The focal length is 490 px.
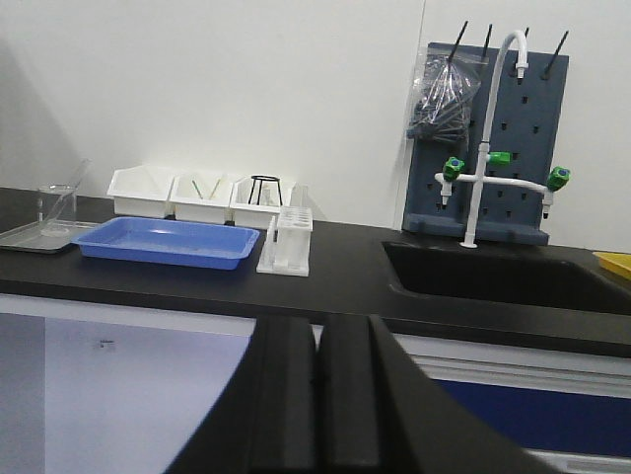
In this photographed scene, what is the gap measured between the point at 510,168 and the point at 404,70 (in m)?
0.42

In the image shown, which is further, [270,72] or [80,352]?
[270,72]

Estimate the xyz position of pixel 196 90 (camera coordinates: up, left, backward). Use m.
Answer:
(0.387, 0.353, -1.439)

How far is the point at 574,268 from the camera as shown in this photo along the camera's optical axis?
4.087 feet

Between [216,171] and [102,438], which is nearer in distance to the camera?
[102,438]

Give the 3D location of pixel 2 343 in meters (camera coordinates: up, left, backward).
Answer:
(-0.247, 0.643, -1.006)

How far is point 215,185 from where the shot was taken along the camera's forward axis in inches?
57.49

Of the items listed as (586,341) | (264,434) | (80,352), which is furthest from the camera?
(80,352)

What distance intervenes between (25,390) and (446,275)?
1042 millimetres

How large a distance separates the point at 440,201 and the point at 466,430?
1426 mm

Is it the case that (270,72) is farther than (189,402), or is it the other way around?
(270,72)

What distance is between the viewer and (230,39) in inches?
55.51

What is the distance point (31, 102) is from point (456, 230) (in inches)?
51.15

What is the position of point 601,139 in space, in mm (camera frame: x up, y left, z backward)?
(241, -829, -1442)

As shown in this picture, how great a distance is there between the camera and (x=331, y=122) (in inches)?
57.08

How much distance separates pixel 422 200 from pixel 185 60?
0.81 metres

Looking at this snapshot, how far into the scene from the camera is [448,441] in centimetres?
7.1

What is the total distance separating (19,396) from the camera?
108.4 cm

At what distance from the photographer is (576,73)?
4.614 ft

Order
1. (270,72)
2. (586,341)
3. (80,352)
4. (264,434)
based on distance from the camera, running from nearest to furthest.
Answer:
(264,434) → (586,341) → (80,352) → (270,72)

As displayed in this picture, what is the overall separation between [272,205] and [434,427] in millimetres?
1313

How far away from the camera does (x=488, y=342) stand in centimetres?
76.6

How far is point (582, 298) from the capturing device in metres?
1.17
